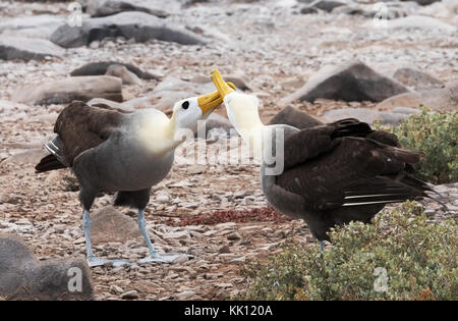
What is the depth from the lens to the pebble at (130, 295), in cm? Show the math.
Edges: (121, 295), (138, 294)
Physical span across the line of sight ≈ 12.8 cm
Span in the image = sqrt((138 - 121)^2 + (295 - 294)^2) = 17 px
Focal length ≈ 810 px
Depth = focal length * physical span / span in the image = 810 * 12.8 / 17 = 609.9 cm
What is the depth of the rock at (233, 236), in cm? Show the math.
Edges: (226, 237), (240, 236)
Physical span across the line of sight ≈ 12.5 cm
Span in the image = sqrt((240 - 226)^2 + (237 - 236)^2) = 14 px
Depth = focal length * physical span / span in the image = 810 * 12.5 / 14 = 723.2 cm
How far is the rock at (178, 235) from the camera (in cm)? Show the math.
Edges: (163, 236), (190, 235)
Physical span across the line of sight ≈ 24.6 cm
Span in the image = sqrt((190 - 163)^2 + (236 - 235)^2) = 27 px
Depth = focal length * physical span / span in the image = 810 * 24.6 / 27 = 738.0 cm
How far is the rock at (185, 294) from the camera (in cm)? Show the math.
Edges: (176, 296), (195, 293)
Physical span across the line of sight ≈ 13.8 cm
Span in the image = sqrt((195 - 176)^2 + (296 - 293)^2) = 19 px
Depth = focal length * physical span / span in the image = 810 * 13.8 / 19 = 588.3 cm
